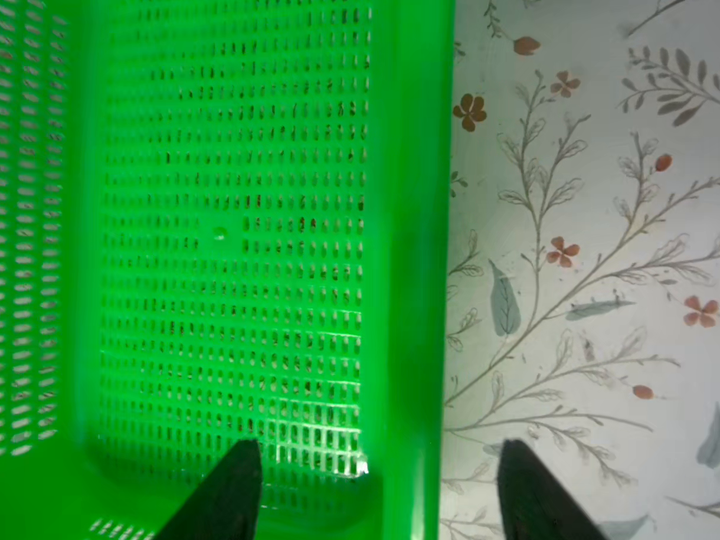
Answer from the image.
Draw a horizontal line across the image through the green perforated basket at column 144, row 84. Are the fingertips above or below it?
In the image, the fingertips are below the green perforated basket at column 144, row 84.
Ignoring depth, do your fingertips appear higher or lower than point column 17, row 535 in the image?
The fingertips are higher in the image.
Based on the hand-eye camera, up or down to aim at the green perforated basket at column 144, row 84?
To face the green perforated basket head-on, the arm should shift in its camera frame up.
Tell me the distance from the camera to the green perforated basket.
The range from the camera to the green perforated basket is 9.6 inches.
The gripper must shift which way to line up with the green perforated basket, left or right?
The green perforated basket lies to the gripper's left.
